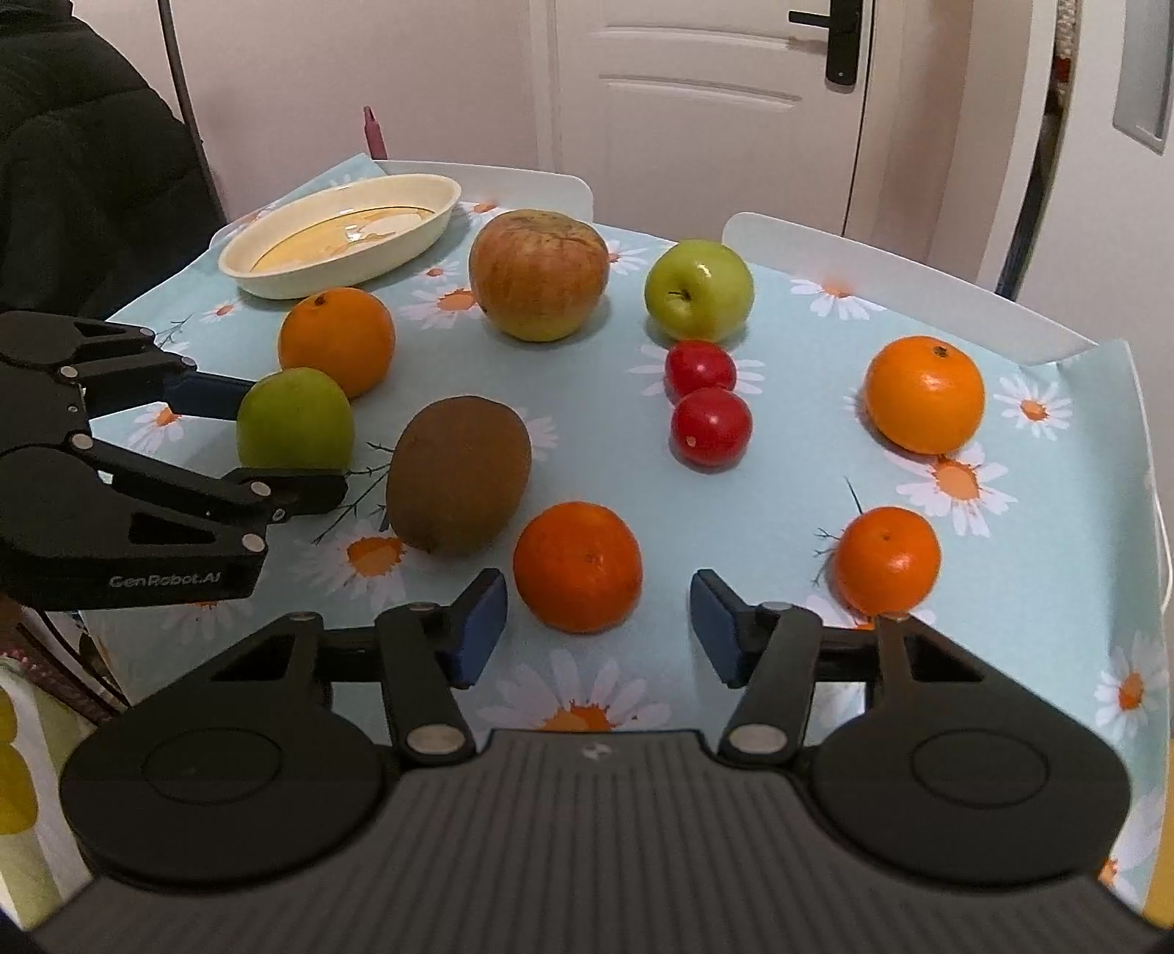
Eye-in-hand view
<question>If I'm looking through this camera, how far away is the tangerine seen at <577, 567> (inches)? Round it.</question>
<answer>Roughly 6 in from the viewpoint.</answer>
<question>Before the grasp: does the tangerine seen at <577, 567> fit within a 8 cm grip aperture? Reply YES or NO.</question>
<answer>YES</answer>
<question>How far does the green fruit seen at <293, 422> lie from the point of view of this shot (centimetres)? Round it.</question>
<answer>Roughly 18 cm from the viewpoint.</answer>
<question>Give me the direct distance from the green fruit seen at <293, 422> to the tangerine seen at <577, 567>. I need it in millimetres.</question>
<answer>They're about 120 mm apart.</answer>
